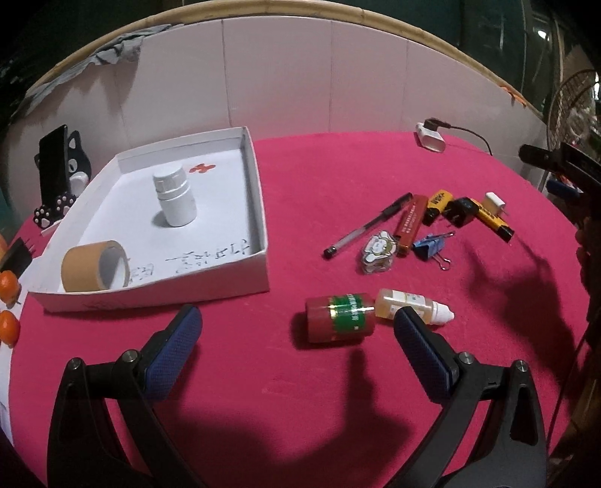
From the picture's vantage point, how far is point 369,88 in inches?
15.22

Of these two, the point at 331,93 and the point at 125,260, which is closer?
the point at 125,260

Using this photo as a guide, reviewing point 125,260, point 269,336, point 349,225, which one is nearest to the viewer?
point 269,336

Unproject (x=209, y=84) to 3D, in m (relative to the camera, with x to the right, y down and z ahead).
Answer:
(-0.148, -0.272, 0.301)

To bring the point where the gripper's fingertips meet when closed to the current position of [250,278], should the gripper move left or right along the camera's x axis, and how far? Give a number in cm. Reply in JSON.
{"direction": "left", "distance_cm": 3.1}

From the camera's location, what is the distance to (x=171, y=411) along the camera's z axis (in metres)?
0.099

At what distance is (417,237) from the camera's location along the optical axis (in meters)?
0.210

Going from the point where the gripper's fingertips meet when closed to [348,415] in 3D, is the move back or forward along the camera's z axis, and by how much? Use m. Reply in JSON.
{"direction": "back", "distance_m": 0.026}

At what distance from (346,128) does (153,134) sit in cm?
38.2

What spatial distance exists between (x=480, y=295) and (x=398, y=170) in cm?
22.3

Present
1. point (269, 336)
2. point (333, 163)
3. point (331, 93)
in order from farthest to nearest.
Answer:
point (331, 93)
point (333, 163)
point (269, 336)

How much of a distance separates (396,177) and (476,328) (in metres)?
0.229

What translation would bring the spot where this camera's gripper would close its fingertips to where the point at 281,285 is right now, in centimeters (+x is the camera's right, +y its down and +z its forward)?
(-1.2, -0.5, 4.4)

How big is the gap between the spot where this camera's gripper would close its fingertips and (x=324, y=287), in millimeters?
47

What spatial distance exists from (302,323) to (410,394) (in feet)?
0.292

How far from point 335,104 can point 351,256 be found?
0.355 metres

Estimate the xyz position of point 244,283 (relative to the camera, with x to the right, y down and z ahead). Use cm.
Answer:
(-3.6, 2.6, 15.5)

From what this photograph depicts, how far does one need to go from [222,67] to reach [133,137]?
0.654 ft

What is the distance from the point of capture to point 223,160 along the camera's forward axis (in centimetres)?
33.2

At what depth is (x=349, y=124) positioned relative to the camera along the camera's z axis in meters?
0.434

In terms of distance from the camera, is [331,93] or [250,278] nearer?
[250,278]

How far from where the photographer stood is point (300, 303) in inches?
6.42

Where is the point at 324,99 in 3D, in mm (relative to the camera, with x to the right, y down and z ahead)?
(53, -283, 383)

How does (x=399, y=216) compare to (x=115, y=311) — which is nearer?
(x=115, y=311)

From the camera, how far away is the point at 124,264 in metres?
0.162

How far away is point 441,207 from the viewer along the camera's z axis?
9.06 inches

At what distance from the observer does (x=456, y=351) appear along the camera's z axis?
0.125 m
